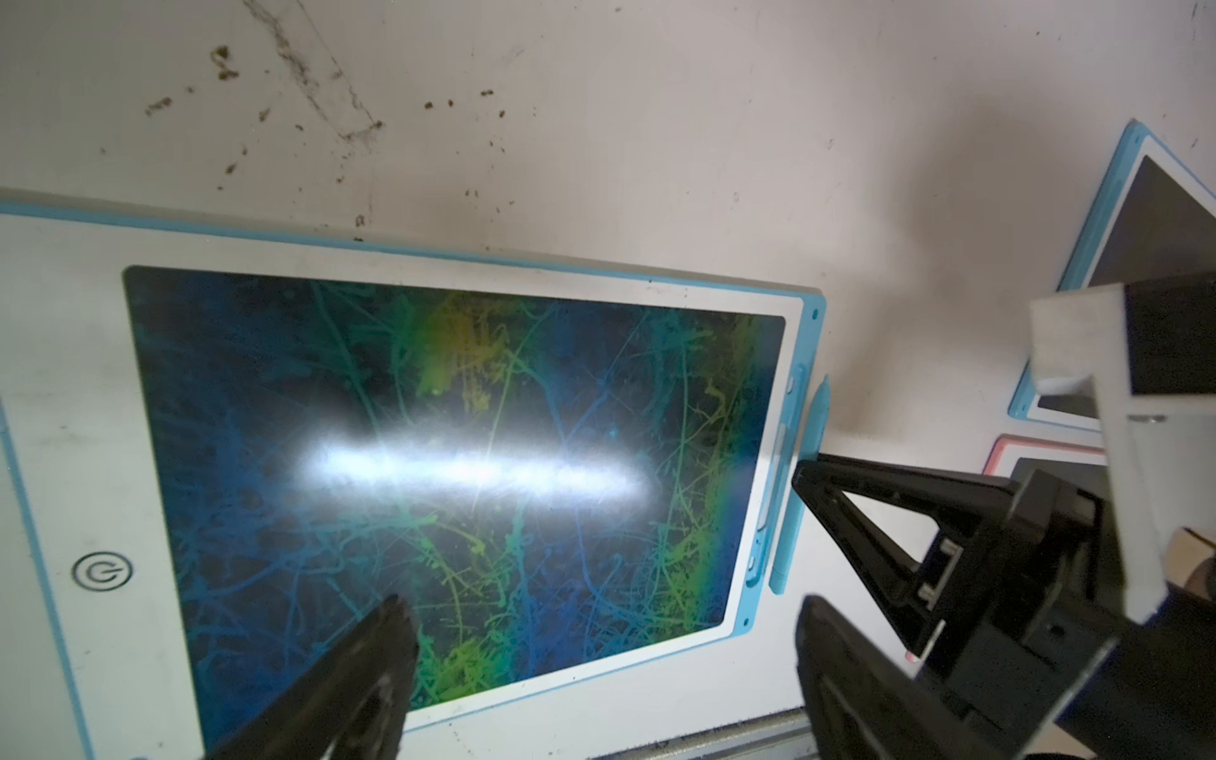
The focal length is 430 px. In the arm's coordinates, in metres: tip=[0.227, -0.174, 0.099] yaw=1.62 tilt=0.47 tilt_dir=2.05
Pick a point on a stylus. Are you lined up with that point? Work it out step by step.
Stylus: pixel (817, 415)
Going straight down, the gripper lands at: (515, 457)
Error right in the picture ≈ 0.160 m
Error up in the picture ≈ -0.007 m (measured in the arm's xy plane; from this camera angle, the point appears above the landing spot)
Picture right, in the arm's axes = (cos(yaw), sin(yaw)) = (cos(1.62), sin(1.62)) = (-0.049, 0.999)
Picture up, in the arm's axes = (-sin(yaw), cos(yaw)) = (-0.999, -0.049)
Move = error right × picture right + error up × picture up = 0.160 × (-0.049, 0.999) + (-0.007) × (-0.999, -0.049) = (-0.001, 0.160) m
New position = tip + move = (0.227, -0.174) + (-0.001, 0.160) = (0.226, -0.014) m
Distance to move = √((-0.001)² + 0.160²) = 0.160 m
Lined up (within 0.02 m)? 0.160 ≥ 0.02, so no
